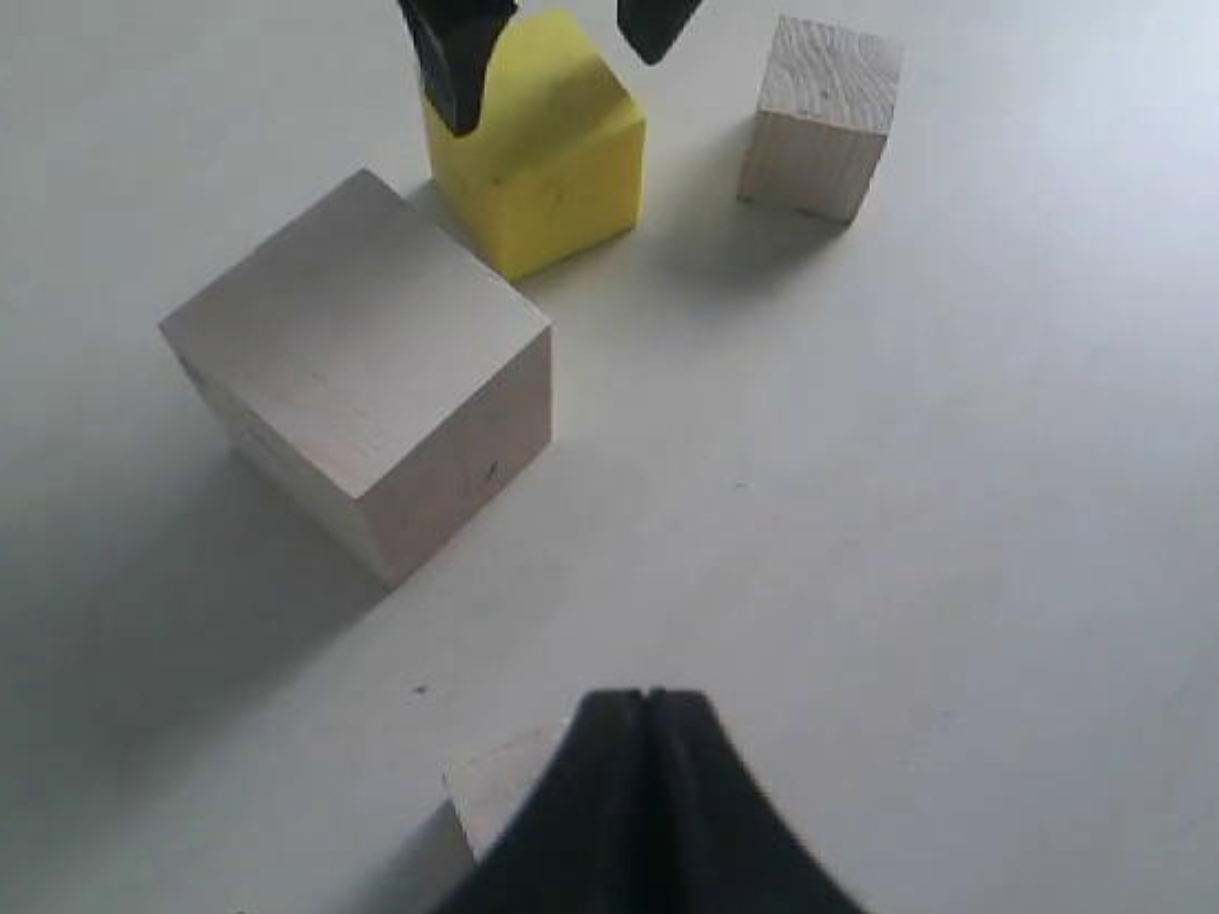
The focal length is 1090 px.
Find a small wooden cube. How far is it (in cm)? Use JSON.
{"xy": [361, 355], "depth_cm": 31.1}
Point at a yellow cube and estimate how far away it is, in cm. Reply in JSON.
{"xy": [543, 182], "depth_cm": 37.7}
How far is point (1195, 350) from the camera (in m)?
0.429
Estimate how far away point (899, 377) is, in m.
0.415
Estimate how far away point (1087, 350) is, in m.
0.425
